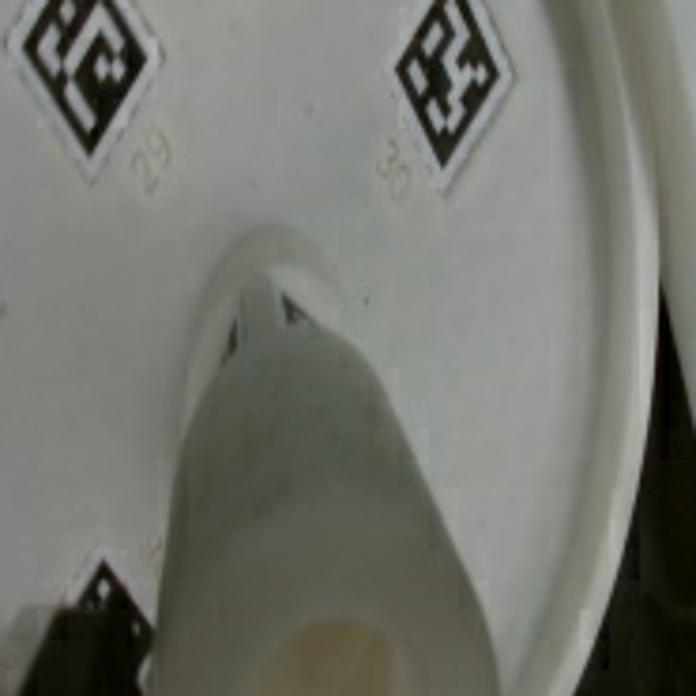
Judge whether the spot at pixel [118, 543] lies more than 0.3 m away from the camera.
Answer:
no
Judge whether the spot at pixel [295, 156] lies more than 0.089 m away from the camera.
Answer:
yes
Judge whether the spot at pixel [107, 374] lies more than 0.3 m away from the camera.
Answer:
no
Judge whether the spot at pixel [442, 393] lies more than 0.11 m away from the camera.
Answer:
yes
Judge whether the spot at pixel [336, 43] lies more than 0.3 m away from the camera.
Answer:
no
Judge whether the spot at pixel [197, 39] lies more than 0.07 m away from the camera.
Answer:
yes
